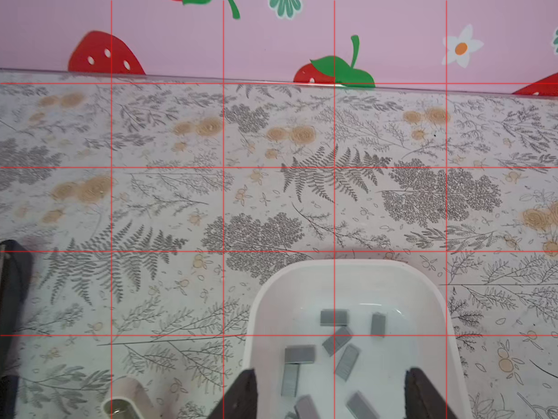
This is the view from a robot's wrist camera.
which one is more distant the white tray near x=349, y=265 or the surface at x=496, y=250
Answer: The surface at x=496, y=250.
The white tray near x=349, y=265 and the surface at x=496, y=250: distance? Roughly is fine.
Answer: Around 193mm.
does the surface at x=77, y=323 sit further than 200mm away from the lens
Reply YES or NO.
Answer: YES.
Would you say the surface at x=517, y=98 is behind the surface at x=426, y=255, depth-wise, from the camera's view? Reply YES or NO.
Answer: YES.
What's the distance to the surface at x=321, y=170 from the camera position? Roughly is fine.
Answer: Around 421mm.
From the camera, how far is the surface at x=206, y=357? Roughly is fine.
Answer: Around 307mm.
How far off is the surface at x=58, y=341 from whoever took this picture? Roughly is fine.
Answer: Around 346mm.
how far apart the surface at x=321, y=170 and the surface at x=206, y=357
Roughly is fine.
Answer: Around 251mm.
